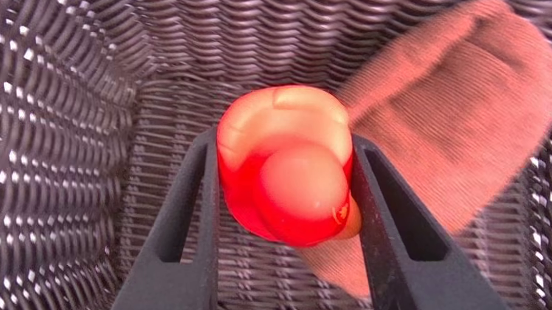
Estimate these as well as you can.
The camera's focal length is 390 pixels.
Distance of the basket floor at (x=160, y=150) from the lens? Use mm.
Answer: Looks like 221 mm.
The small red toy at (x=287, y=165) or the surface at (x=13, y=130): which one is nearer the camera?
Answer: It's the small red toy at (x=287, y=165).
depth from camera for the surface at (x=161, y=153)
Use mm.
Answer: 221 mm from the camera.
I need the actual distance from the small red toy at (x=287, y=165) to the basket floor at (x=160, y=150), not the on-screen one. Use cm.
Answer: 14.7 cm or so.
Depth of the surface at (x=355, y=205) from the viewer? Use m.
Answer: The depth is 0.100 m.
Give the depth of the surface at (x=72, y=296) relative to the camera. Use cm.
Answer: The camera is 17.2 cm from the surface at (x=72, y=296).
